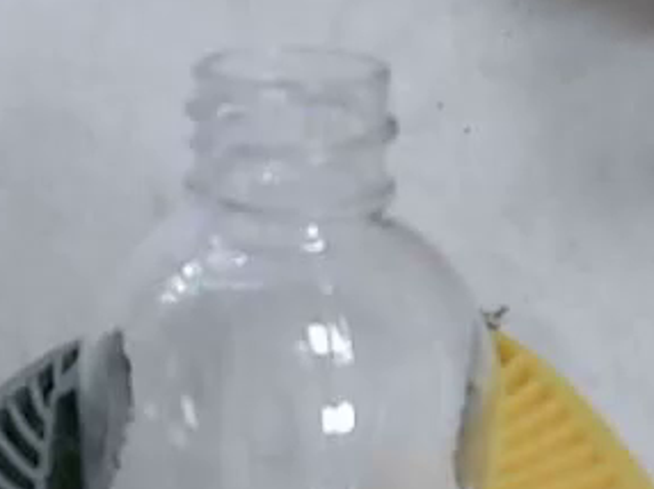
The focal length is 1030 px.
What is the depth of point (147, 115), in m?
0.195
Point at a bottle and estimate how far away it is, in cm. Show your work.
Pixel: (284, 364)
Endpoints: (80, 392), (471, 401)
Size in the image = sqrt((471 - 80)^2 + (401 - 392)^2) = 391 px
True size: about 4.3 cm
Distance from the camera = focal length * true size / size in the image = 1030 * 4.3 / 391 = 11.3 cm
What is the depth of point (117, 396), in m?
0.111
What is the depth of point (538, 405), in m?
0.115
